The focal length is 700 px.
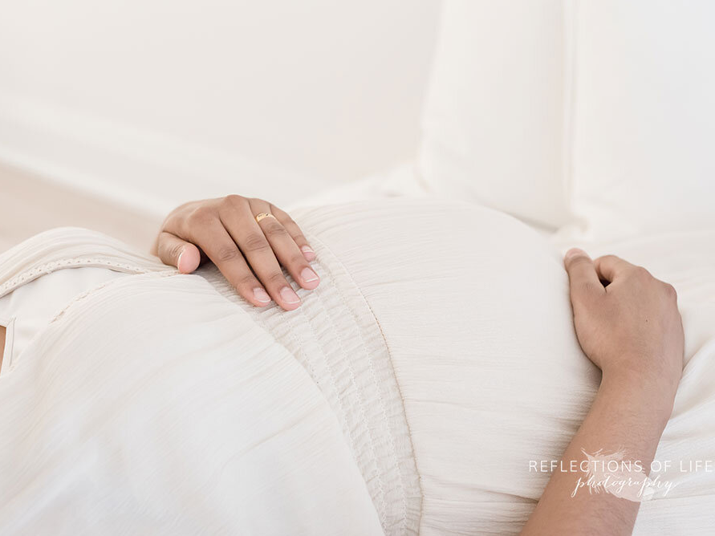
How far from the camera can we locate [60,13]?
8.74 ft

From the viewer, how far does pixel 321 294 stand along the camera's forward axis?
0.72 metres

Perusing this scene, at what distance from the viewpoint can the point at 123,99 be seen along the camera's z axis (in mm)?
2618

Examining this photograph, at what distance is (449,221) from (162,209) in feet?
6.45

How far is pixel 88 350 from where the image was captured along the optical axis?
0.56 metres

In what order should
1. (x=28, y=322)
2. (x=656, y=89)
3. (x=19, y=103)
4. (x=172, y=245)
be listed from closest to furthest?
(x=28, y=322), (x=172, y=245), (x=656, y=89), (x=19, y=103)

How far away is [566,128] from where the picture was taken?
1259 mm

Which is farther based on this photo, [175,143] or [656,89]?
[175,143]

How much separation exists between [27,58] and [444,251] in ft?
8.86

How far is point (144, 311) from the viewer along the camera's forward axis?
596 millimetres

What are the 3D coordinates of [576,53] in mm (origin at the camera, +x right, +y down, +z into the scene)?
(380, -372, 1213)

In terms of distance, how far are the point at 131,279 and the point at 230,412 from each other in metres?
0.18

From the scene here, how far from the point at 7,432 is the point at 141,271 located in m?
0.24

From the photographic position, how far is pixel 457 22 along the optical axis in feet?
4.48

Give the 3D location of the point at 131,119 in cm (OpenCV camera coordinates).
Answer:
(-86, -57, 263)

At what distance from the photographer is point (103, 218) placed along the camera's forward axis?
2.47 metres

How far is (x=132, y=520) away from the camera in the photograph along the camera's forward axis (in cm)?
52

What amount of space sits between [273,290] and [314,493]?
215mm

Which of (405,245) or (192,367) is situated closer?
(192,367)

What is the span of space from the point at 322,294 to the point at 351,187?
34.8 inches

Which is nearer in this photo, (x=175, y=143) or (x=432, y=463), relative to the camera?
(x=432, y=463)

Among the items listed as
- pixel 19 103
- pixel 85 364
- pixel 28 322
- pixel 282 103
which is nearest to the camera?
pixel 85 364

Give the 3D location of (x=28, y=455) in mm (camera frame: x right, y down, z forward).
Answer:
(-246, 140, 517)
